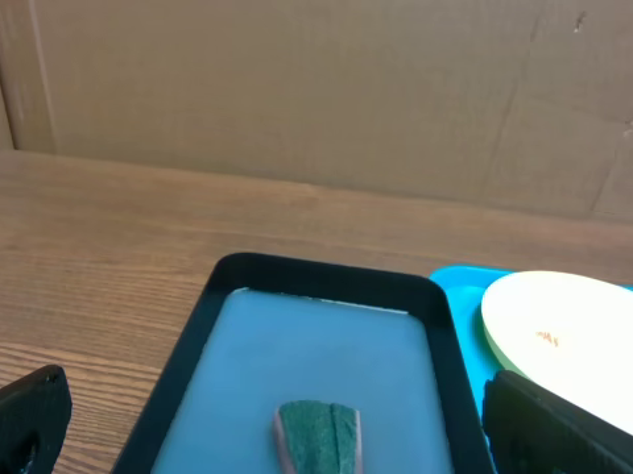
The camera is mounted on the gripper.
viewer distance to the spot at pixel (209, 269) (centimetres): 41.3
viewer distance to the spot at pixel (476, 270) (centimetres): 43.5
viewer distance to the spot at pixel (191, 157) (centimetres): 61.9
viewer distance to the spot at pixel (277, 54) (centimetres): 53.8
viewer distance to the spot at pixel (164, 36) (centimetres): 53.8
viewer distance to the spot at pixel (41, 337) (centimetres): 31.1
